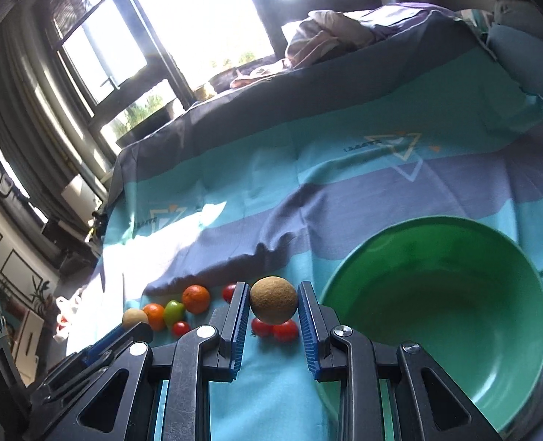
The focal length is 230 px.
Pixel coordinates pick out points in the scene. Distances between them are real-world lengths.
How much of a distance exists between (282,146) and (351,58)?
0.279 metres

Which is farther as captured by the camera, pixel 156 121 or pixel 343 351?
pixel 156 121

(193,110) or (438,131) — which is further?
(193,110)

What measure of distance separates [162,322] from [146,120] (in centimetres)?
127.7

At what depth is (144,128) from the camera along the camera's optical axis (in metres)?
1.165

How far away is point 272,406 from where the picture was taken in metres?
0.166

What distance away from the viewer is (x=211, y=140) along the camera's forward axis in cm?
55.9

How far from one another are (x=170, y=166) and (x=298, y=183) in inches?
15.20

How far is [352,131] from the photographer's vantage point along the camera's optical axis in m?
0.479

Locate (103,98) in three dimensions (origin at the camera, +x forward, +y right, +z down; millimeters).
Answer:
(980, -1033, -765)

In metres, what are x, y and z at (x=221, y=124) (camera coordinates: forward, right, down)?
(0.551, -0.129, -0.250)

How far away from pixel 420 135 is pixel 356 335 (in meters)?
0.490

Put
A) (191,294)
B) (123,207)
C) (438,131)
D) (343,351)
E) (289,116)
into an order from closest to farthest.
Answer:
(343,351) < (191,294) < (438,131) < (289,116) < (123,207)

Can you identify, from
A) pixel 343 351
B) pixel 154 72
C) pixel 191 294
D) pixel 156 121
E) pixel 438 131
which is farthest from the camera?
pixel 156 121

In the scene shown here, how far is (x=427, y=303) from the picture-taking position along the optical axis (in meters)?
0.183

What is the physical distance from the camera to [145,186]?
0.600 metres

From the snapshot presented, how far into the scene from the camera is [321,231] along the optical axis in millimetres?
315

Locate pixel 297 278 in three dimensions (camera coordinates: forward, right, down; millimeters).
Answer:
(250, 29, 65)

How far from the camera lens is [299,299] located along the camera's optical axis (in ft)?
0.359

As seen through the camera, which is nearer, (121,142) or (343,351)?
(343,351)

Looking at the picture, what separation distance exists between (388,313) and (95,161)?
1.536 m

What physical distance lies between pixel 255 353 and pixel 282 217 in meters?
0.198

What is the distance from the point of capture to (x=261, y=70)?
0.596m
